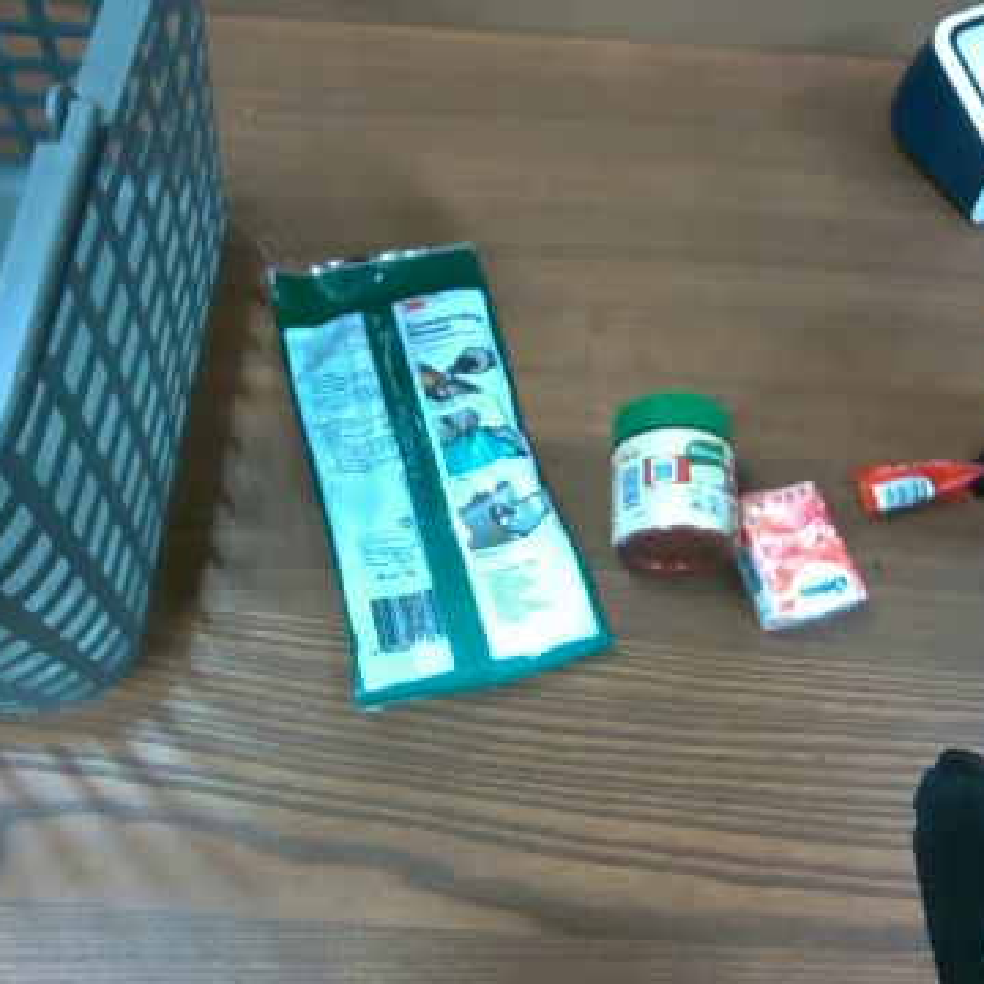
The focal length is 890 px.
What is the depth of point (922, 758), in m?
0.465
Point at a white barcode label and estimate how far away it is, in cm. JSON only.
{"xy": [900, 493], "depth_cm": 51.9}
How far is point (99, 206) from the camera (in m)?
0.287
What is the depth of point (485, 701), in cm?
47.2
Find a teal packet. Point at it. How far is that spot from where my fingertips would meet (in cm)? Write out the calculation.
Where the fingertips would meet: at (447, 807), depth ≈ 9.5 cm
Teal packet: at (463, 572), depth ≈ 48.6 cm
Ahead = object depth − fingertip depth = 48.6 − 9.5 = 39.1 cm
Right of the fingertips ≈ 0.5 cm
Down from the fingertips ≈ 0.9 cm
Distance = √(ahead² + right² + down²) = √(39.1² + 0.5² + 0.9²) = 39.1 cm
